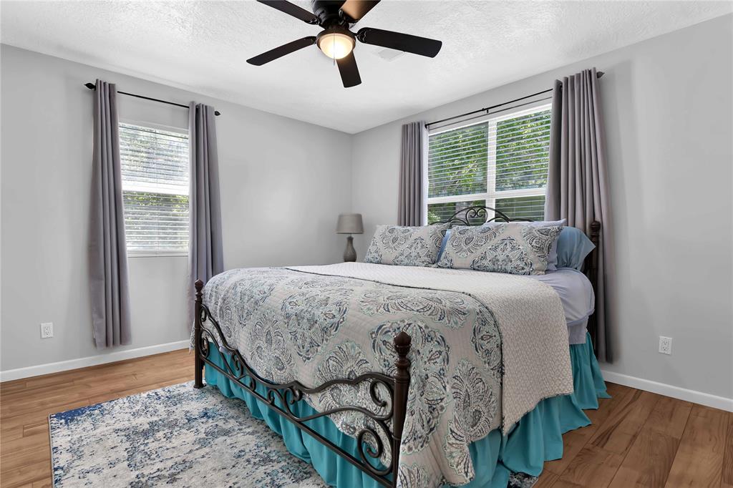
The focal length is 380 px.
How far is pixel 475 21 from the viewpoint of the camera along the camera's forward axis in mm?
2492

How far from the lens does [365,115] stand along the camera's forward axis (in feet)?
14.5

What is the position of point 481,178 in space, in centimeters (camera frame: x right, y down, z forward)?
(114, -65, 379)

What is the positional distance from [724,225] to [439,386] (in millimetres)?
2384

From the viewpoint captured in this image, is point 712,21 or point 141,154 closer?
point 712,21

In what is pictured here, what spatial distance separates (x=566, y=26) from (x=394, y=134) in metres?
2.28

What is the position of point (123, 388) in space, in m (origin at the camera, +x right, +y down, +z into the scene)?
(-1.70, 1.01, 2.67)

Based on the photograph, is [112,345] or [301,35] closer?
[301,35]

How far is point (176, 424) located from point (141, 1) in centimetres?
249

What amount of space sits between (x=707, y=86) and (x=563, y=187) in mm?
1020

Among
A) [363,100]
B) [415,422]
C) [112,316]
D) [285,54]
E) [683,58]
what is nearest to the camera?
[415,422]

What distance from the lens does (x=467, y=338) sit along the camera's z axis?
143 cm

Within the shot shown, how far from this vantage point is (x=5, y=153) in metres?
2.80

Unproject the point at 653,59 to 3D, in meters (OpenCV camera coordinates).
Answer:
(2.01, -1.29, 2.67)

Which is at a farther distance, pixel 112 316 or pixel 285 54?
pixel 112 316

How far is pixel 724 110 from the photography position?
2.39m

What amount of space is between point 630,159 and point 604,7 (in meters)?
1.04

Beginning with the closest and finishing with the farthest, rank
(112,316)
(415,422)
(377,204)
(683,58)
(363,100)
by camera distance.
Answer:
1. (415,422)
2. (683,58)
3. (112,316)
4. (363,100)
5. (377,204)

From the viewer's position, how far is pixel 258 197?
424 centimetres

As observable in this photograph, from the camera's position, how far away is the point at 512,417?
1576 millimetres

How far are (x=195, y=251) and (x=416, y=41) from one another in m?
2.71

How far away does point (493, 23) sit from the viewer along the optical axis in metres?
2.52

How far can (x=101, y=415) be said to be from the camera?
225 centimetres
